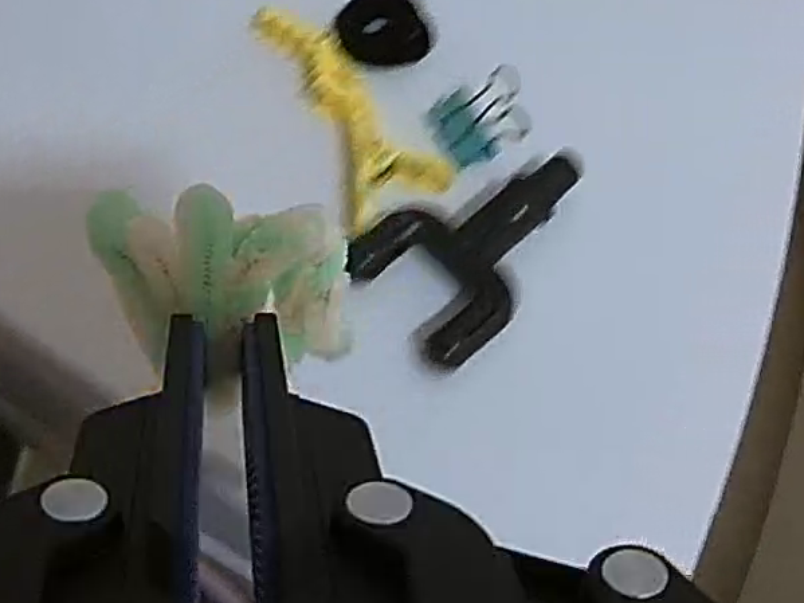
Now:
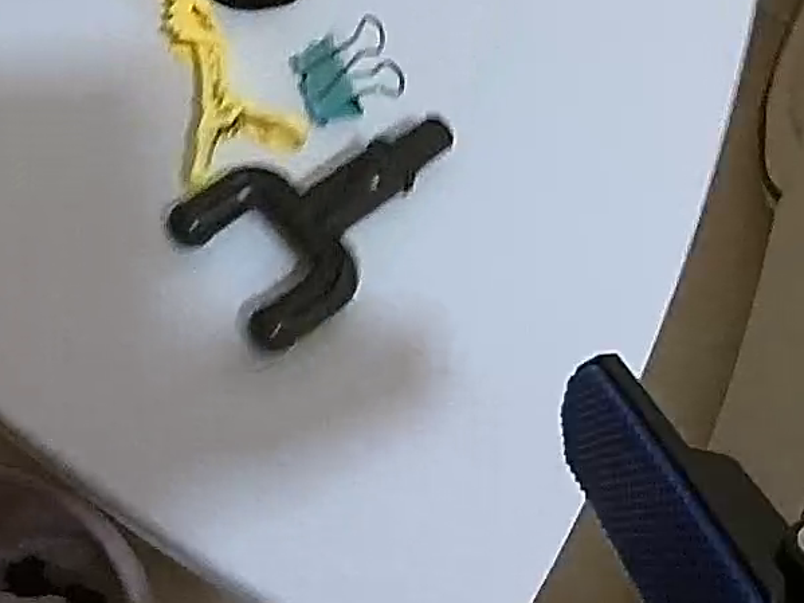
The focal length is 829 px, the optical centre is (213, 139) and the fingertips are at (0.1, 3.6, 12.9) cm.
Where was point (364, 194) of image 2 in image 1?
[510, 226]
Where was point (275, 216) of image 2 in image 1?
[436, 251]
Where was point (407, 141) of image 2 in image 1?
[539, 177]
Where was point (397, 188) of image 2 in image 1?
[538, 219]
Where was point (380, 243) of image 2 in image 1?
[529, 268]
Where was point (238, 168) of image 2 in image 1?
[396, 210]
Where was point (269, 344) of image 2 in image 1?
[445, 363]
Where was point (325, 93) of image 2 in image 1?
[462, 139]
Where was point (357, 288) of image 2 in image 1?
[515, 308]
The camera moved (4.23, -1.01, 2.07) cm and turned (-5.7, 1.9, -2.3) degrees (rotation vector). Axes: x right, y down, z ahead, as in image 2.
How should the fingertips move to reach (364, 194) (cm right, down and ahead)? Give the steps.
In image 1: (510, 226)
Lens distortion: too large to triangulate
Estimated depth: about 22.7 cm
Right of the camera = (x - centre x) * depth / focal length = (364 - 213) * 22.7 / 829 = 4.1 cm
Down from the camera = (y - centre y) * depth / focal length = (194 - 139) * 22.7 / 829 = 1.5 cm
Offset = (right, down, depth) - fingertips = (4.1, 1.5, 22.7) - (0.1, 3.6, 12.9) = (4.0, -2.1, 9.8) cm
Between the fingers? no
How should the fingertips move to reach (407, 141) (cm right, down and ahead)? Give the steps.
In image 1: (539, 177)
Lens distortion: too large to triangulate
Estimated depth: about 23.3 cm
Right of the camera: about 5.6 cm
Down from the camera: about 0.1 cm
Offset = (right, down, depth) - fingertips = (5.6, 0.1, 23.3) - (0.1, 3.6, 12.9) = (5.5, -3.5, 10.4) cm
Between the fingers? no
